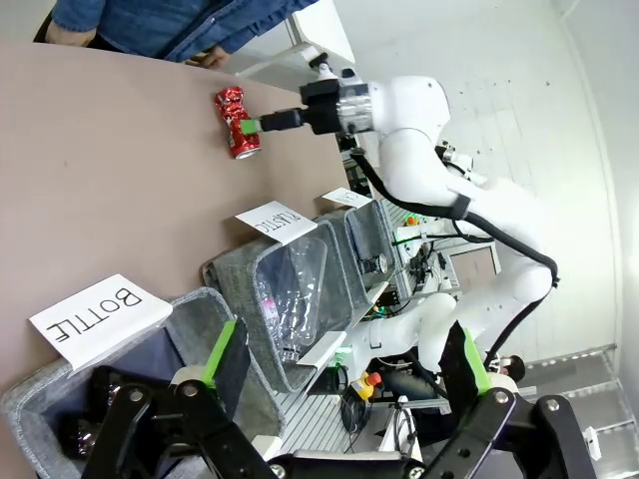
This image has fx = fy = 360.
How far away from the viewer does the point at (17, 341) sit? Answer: 0.262 m from the camera.
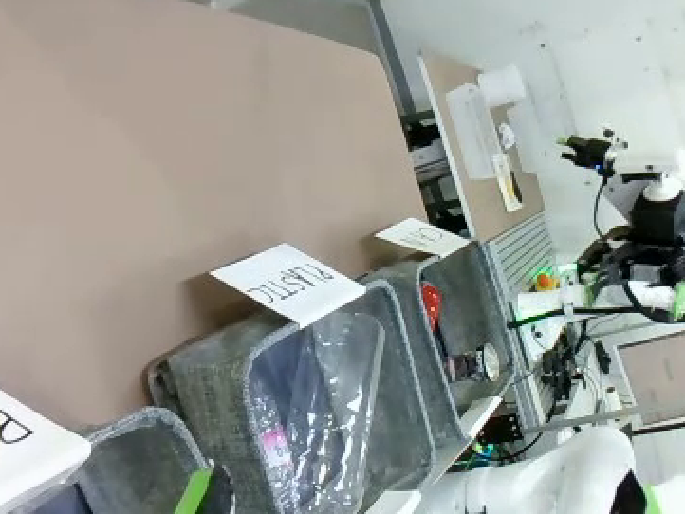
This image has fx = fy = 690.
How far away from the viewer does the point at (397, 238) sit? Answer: 0.891 m from the camera.
